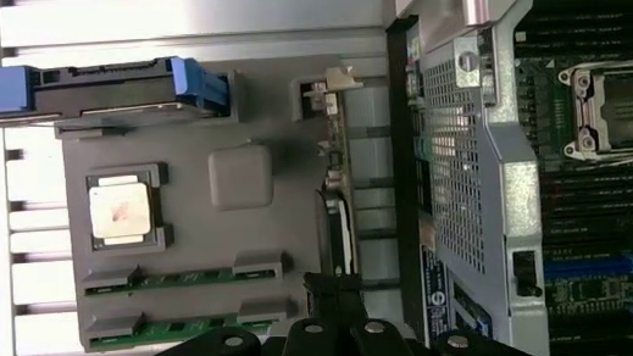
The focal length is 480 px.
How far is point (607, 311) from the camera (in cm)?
35.9
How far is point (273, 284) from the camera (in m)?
0.363
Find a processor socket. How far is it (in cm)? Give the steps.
Pixel: (626, 100)
Opposite edges: (622, 62), (630, 160)
Size in the image = √((630 − 622)² + (160 − 62)²) = 98 px
Physical size ≈ 7.5 cm
Depth = focal length × physical size / size in the image = 480 × 7.5 / 98 = 36.7 cm
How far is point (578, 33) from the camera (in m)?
0.362
